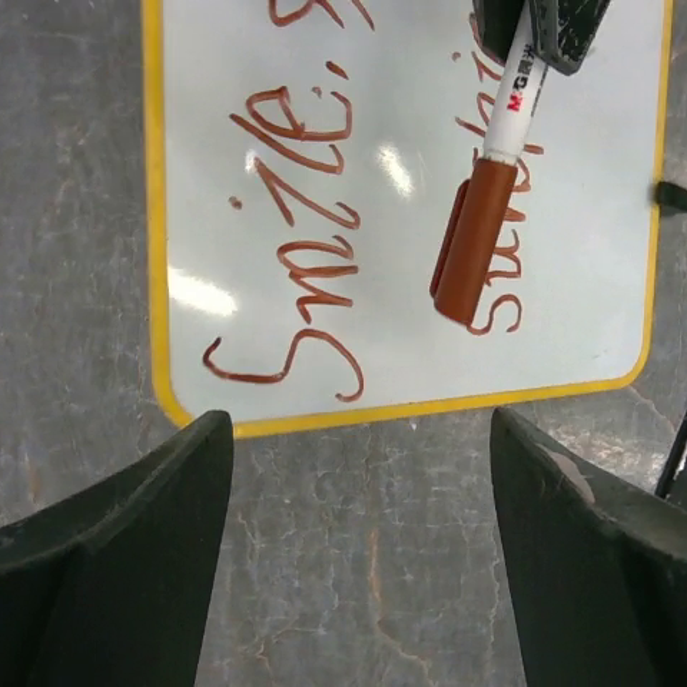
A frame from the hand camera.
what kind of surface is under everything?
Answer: a worn grey surface with cracks
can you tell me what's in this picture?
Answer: a white marker with a reddish-brown cap is held over a yellow-edged whiteboard with brown handwriting, including the word smile, and dark gripper fingers show at the bottom.
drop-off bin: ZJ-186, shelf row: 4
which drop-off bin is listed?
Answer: the drop-off bin is ZJ-186.
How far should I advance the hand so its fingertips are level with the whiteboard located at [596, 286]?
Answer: 155 mm more.
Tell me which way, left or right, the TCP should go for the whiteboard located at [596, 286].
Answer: Right, I think.
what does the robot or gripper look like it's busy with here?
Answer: it seems to be handling a marker over a board with handwriting on it.
